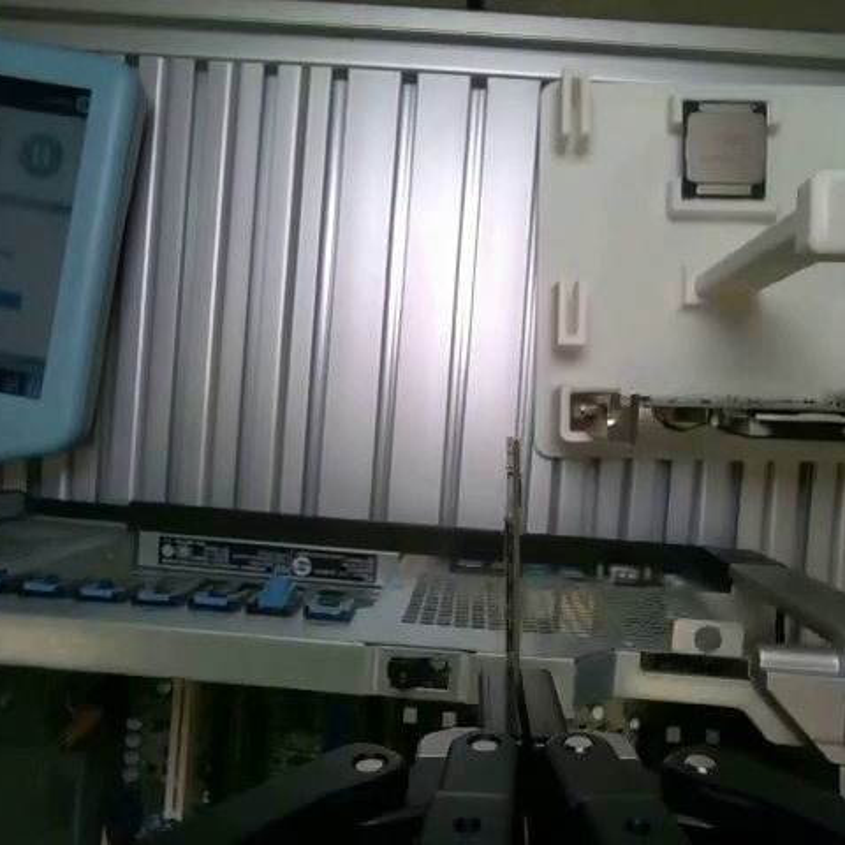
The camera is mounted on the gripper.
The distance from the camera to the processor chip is 0.37 meters.
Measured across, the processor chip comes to 0.04 meters.
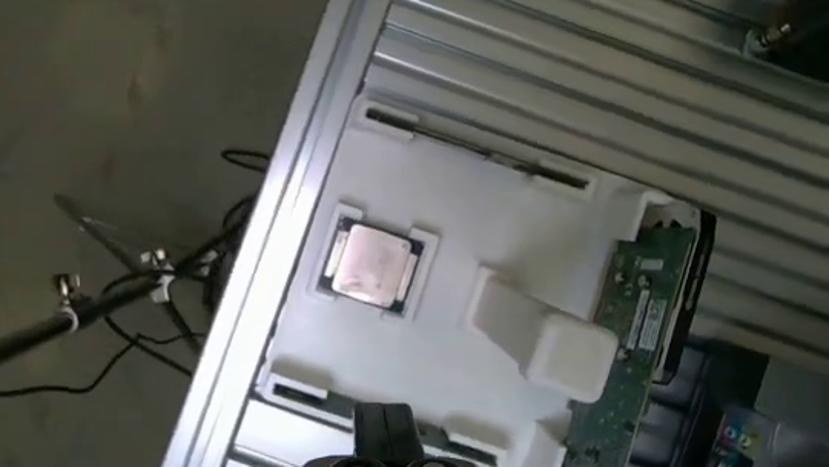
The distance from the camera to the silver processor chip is 0.35 meters.
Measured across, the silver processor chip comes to 0.05 meters.
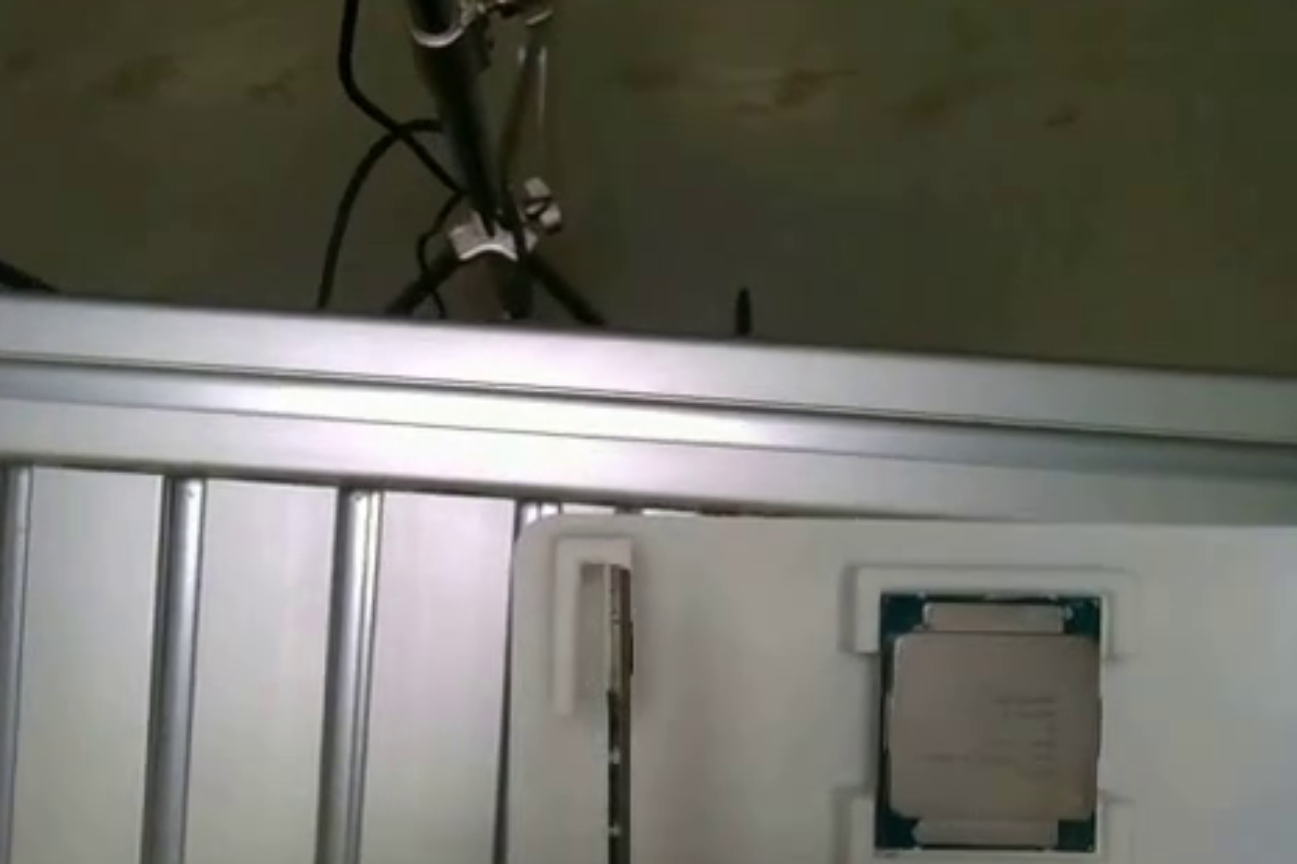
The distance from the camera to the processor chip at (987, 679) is 0.22 meters.
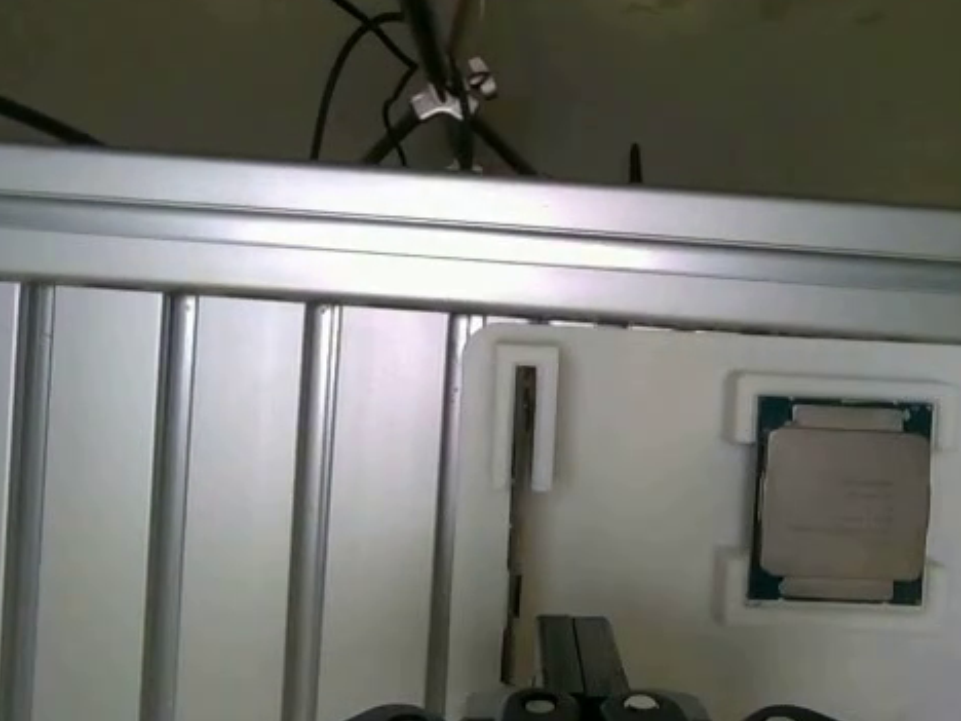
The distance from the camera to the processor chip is 0.20 meters.
